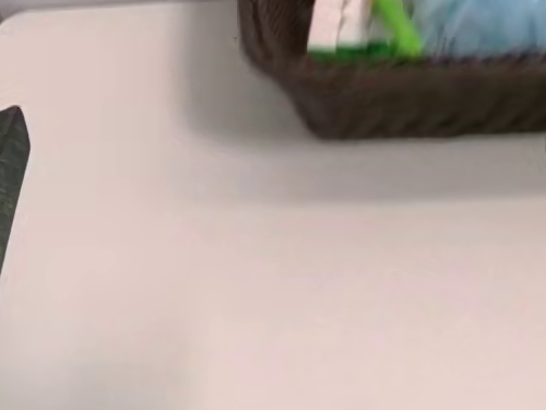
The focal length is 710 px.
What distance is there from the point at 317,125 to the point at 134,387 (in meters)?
0.20

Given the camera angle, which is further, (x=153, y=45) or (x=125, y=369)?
(x=153, y=45)

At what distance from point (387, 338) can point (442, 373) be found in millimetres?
34

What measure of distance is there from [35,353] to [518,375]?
0.27 m

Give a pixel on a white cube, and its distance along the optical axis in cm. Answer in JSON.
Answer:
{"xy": [340, 18], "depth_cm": 47.8}

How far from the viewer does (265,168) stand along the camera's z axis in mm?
477

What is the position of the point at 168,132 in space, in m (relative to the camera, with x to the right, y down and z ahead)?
(-0.076, -0.052, 0.503)

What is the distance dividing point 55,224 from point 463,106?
0.27m

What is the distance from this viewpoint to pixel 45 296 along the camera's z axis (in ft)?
1.41

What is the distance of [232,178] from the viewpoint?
476 mm

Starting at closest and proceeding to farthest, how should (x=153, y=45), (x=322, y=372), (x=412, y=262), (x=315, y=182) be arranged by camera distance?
(x=322, y=372), (x=412, y=262), (x=315, y=182), (x=153, y=45)

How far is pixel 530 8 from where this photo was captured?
0.41 meters

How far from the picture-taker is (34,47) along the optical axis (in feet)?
1.85

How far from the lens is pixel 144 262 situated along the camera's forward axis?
442 mm

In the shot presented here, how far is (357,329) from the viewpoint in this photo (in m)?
0.41

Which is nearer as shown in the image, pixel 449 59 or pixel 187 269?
pixel 449 59

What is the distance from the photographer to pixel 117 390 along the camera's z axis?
0.40 meters

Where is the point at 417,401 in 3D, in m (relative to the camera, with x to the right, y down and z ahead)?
(0.075, 0.102, 0.384)
